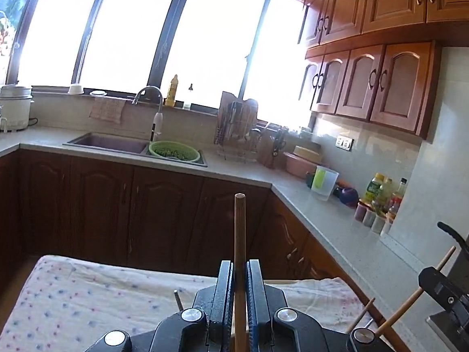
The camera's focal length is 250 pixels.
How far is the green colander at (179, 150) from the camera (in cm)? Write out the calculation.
Actual size ~ 30.3 cm
Edge pixels: (149, 145), (200, 155)
Size in pixels = sqrt((200 - 149)**2 + (155 - 145)**2) = 52 px
Depth = focal length * actual size / size in pixels = 250 * 30.3 / 52 = 145.7 cm
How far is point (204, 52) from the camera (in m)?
1.630
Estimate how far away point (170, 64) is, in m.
1.608
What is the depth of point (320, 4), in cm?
124.4
